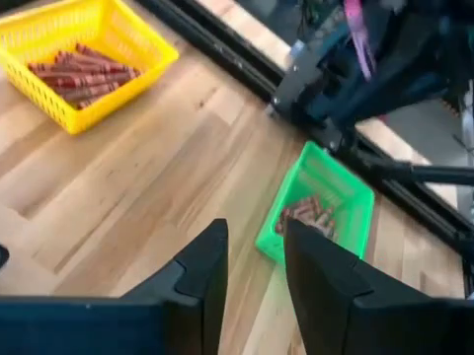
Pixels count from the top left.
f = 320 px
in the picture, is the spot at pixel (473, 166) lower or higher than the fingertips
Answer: Higher
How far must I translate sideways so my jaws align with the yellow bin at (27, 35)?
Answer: 8.1in to the left
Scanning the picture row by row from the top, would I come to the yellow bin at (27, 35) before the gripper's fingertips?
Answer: Yes
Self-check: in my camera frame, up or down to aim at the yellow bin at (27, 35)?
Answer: Up
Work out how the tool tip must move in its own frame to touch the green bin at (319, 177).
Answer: 4.2in to the right, 3.4in down, 12.0in forward
